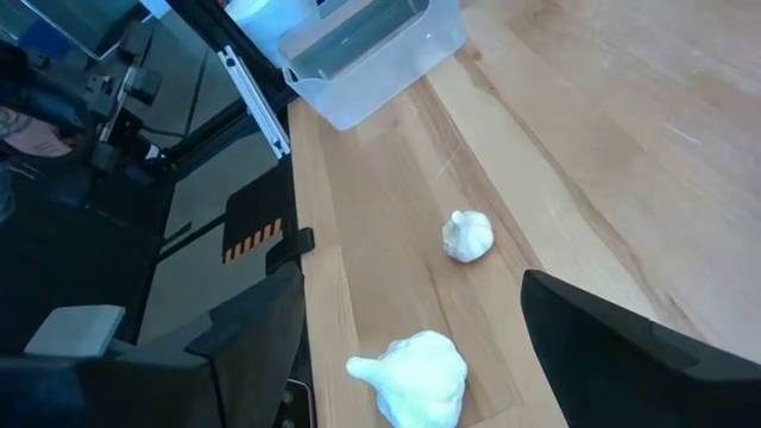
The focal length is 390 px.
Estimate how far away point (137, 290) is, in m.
2.178
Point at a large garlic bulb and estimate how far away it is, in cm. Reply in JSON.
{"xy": [416, 375], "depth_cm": 20.3}
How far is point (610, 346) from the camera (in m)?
0.073
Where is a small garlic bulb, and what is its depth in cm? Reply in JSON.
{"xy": [466, 231], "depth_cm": 26.0}
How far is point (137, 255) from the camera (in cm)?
229.6
